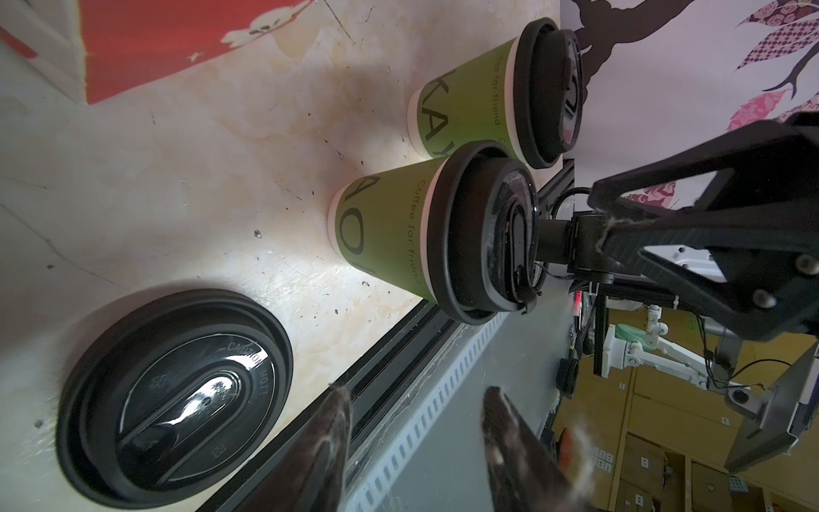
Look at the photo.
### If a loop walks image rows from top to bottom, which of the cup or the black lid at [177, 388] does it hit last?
the black lid

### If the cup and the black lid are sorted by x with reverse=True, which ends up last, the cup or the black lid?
the black lid

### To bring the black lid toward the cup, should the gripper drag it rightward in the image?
yes

